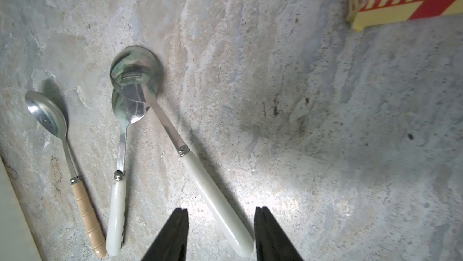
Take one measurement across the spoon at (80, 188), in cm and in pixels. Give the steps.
Physical size: about 15.2 cm
Edge pixels: (36, 92), (105, 241)
Size in pixels = sqrt((105 - 36)^2 + (241 - 92)^2) = 164 px
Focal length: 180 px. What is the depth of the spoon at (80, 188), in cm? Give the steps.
Depth = focal length * physical size / size in pixels = 180 * 15.2 / 164 = 16.7 cm
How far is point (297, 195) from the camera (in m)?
0.123
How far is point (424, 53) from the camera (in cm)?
9.6
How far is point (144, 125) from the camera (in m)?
0.158
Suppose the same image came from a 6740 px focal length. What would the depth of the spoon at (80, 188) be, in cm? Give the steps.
Depth = focal length * physical size / size in pixels = 6740 * 15.2 / 164 = 624.7 cm
